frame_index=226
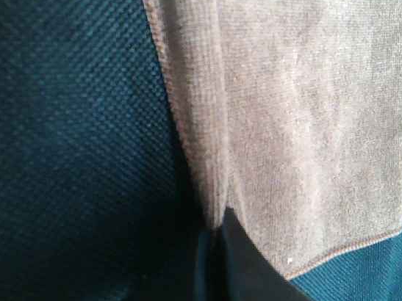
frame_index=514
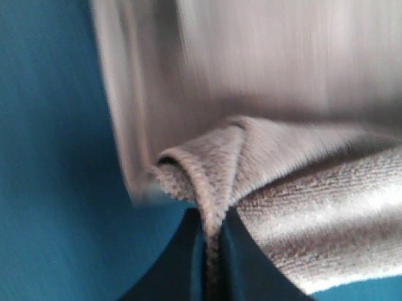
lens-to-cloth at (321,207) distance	159 mm.
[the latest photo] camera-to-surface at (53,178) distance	174 mm.
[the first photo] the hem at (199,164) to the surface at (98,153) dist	31 mm.
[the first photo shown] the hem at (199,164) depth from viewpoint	110 mm.
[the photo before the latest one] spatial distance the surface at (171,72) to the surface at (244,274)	56 mm.
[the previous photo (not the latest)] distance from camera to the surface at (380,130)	181 mm.
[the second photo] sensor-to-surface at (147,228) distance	186 mm.
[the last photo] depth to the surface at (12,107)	166 mm.
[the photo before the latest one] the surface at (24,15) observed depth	78 mm.
